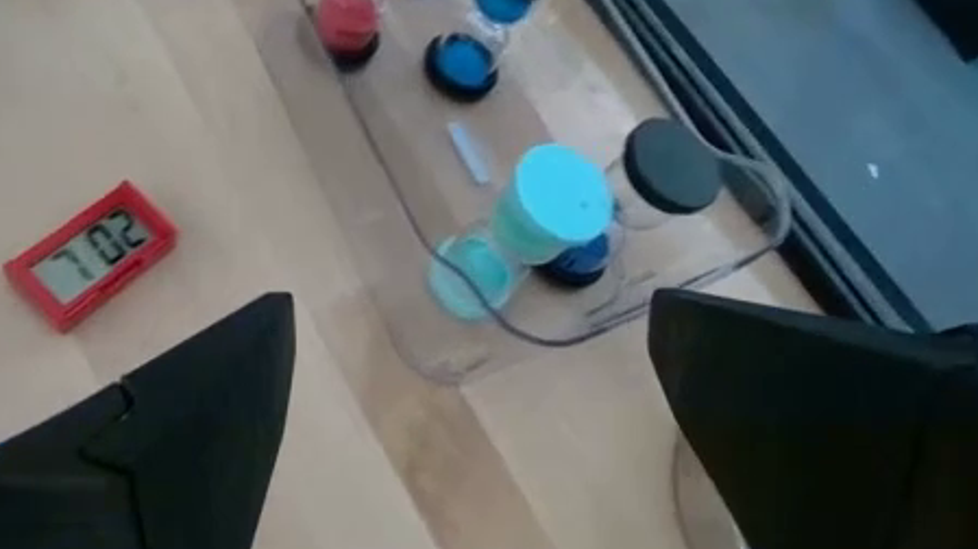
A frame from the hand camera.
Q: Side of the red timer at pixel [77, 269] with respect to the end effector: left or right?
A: left
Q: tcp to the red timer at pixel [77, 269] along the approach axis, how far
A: 0.172 m
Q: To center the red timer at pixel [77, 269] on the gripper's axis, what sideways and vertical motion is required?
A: left by 0.154 m and down by 0.074 m
